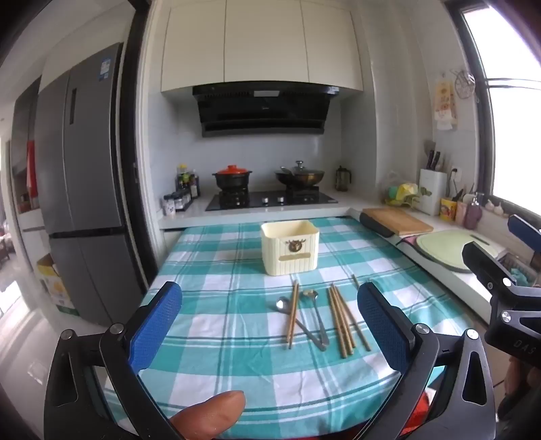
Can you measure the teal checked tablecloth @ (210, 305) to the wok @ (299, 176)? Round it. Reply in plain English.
Looks like 0.90m.
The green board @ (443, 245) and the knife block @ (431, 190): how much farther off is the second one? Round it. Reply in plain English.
Around 0.34m, I think.
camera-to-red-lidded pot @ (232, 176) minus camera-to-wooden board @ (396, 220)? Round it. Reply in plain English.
My estimate is 0.40m.
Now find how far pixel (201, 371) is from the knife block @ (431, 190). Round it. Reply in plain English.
The distance is about 1.25m.
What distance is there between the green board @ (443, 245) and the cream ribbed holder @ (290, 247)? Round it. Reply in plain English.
Estimated: 0.55m.
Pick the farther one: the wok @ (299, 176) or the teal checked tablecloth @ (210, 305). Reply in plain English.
The wok.
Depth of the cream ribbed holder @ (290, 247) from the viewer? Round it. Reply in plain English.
Roughly 0.58m.
